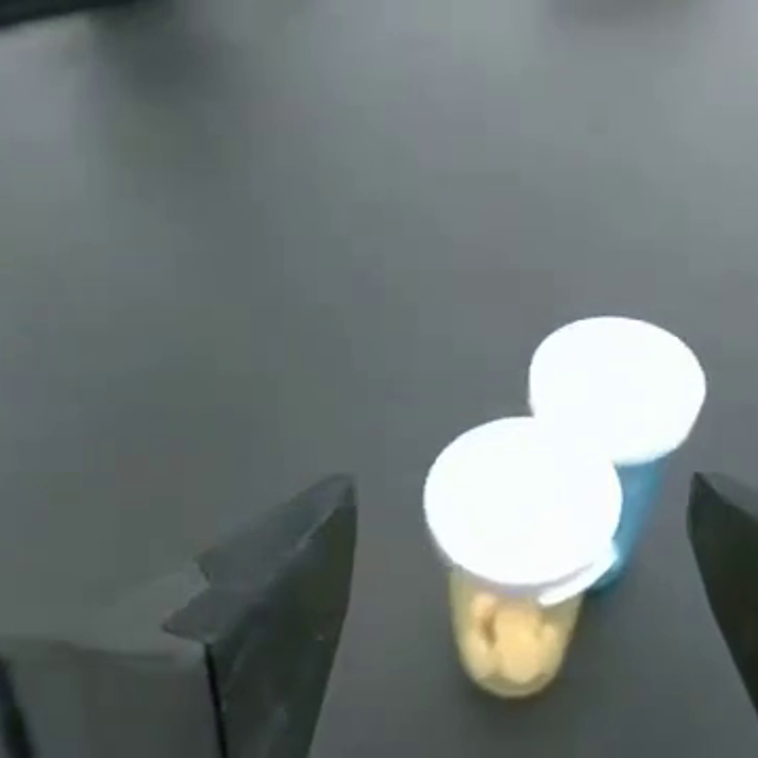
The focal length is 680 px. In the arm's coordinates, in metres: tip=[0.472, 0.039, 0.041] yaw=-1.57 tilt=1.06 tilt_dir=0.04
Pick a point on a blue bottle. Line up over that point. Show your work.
Blue bottle: at (622, 424)
Where the gripper would land: (520, 499)
Offset right in the image ~ 0.016 m
Offset up in the image ~ 0.008 m
Image right, in the arm's axes = (cos(yaw), sin(yaw)) = (cos(-1.57), sin(-1.57)) = (0.001, -1.000)
Image up, in the arm's axes = (-sin(yaw), cos(yaw)) = (1.000, 0.001)
Move = offset right * image right + offset up * image up = 0.016 * (0.001, -1.000) + 0.008 * (1.000, 0.001) = (0.008, -0.016) m
New position = tip + move = (0.472, 0.039) + (0.008, -0.016) = (0.480, 0.023) m
Distance to move = sqrt(0.008**2 + (-0.016)**2) = 0.018 m
Lined up to begin with (within 0.02 m)? 0.018 < 0.02, so yes
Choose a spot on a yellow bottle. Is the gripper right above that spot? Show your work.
Yellow bottle: at (516, 552)
Where the gripper would land: (520, 499)
Offset right in the image ~ -0.002 m
Offset up in the image ~ -0.013 m
Image right, in the arm's axes = (cos(yaw), sin(yaw)) = (cos(-1.57), sin(-1.57)) = (0.001, -1.000)
Image up, in the arm's axes = (-sin(yaw), cos(yaw)) = (1.000, 0.001)
Move = offset right * image right + offset up * image up = -0.002 * (0.001, -1.000) + (-0.013) * (1.000, 0.001) = (-0.013, 0.002) m
New position = tip + move = (0.472, 0.039) + (-0.013, 0.002) = (0.459, 0.041) m
Distance to move = sqrt((-0.013)**2 + 0.002**2) = 0.013 m
Lined up (within 0.02 m)? 0.013 < 0.02, so yes
